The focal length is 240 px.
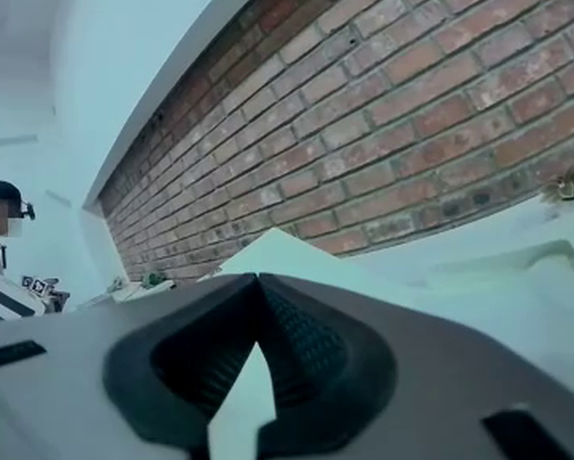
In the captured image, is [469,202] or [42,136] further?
[42,136]

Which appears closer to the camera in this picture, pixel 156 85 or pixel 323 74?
pixel 323 74

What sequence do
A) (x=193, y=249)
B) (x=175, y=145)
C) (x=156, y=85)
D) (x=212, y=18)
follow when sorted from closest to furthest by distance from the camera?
1. (x=212, y=18)
2. (x=156, y=85)
3. (x=175, y=145)
4. (x=193, y=249)

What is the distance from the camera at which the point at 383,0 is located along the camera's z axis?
0.323m

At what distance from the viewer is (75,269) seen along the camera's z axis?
4.708ft

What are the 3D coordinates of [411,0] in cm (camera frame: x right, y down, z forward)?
(26.1, -41.5, 30.1)

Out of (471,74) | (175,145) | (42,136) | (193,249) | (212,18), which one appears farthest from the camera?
(42,136)

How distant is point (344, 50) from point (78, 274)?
6.832 feet

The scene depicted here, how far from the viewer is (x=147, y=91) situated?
595 millimetres

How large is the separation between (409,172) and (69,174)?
2.224 meters

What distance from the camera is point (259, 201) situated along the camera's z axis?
0.688 metres

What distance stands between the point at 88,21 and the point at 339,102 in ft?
4.499

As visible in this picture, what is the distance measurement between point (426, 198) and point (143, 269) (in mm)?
1530

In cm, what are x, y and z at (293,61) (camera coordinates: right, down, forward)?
(2.3, -39.2, 47.1)

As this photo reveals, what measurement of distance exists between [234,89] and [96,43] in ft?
2.803

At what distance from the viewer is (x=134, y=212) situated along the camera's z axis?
1.212 meters

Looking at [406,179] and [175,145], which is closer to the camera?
[406,179]

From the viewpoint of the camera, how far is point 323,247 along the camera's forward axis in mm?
635

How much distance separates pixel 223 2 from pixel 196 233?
0.793 metres

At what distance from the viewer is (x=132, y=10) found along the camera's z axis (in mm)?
484

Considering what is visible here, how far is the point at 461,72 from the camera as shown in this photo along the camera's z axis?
0.328 m

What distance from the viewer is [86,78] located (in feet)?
2.692

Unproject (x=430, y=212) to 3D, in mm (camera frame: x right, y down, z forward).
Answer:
(294, -23, 469)
